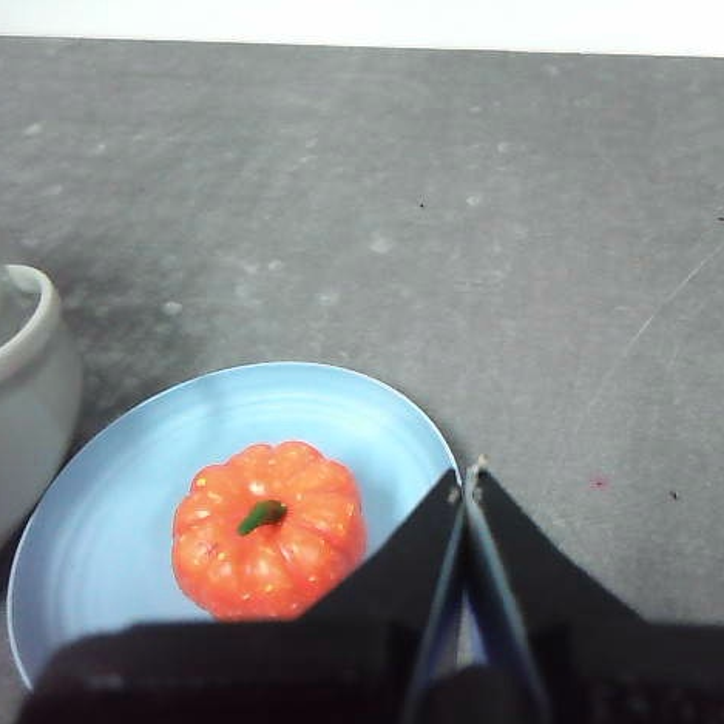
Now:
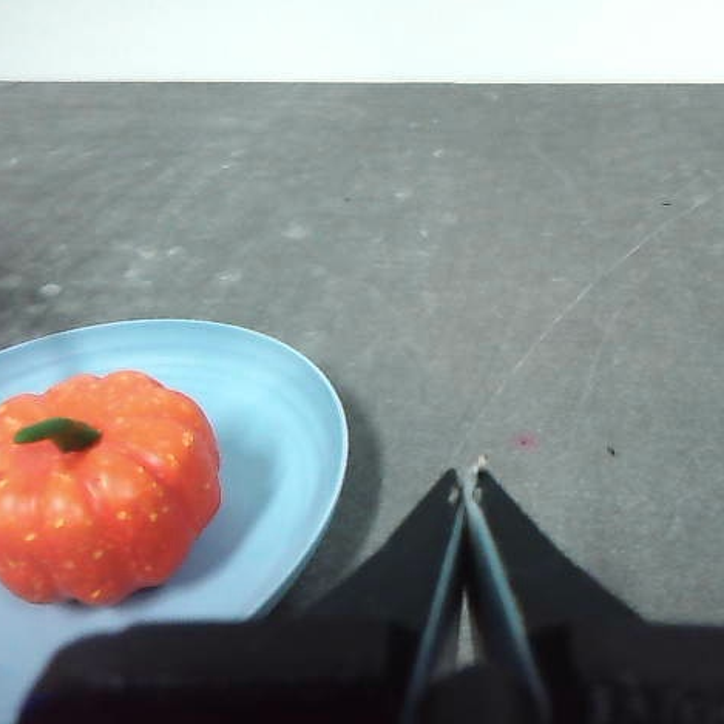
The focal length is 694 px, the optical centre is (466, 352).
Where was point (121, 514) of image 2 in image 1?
[311, 578]
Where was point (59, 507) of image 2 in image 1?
[266, 574]
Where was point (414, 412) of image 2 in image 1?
[505, 450]
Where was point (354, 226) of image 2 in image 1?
[432, 239]
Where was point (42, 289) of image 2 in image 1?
[164, 307]
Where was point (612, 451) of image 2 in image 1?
[674, 495]
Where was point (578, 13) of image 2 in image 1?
out of view
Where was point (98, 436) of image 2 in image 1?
[284, 510]
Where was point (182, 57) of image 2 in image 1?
[242, 18]
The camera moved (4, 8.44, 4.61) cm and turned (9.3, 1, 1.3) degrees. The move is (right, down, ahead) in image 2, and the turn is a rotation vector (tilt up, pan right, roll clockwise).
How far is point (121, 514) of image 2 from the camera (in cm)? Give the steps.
In image 1: (311, 578)
Lens distortion: small
With the camera's turn undone = (311, 578) rotated by (-9.3, -1, -1.3) degrees = (294, 716)
Disparity in y = 716 - 514 = 202 px
Pixels from centre = 716 - 352 = 364 px
Depth = (focal length * move down - pixels from centre * move ahead) / disparity = (694 * 8.44 - 364 * 4.61) / 202 = (5857.36 - 1678.04) / 202 = 4179.32 / 202 = 20.7 cm
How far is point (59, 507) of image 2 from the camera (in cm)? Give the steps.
In image 1: (266, 574)
Lens distortion: small
With the camera's turn undone = (266, 574) rotated by (-9.3, -1, -1.3) degrees = (245, 713)
Disparity in y = 713 - 507 = 206 px
Pixels from centre = 713 - 352 = 361 px
Depth = (focal length * move down - pixels from centre * move ahead) / disparity = (694 * 8.44 - 361 * 4.61) / 206 = (5857.36 - 1664.21) / 206 = 4193.15 / 206 = 20.4 cm
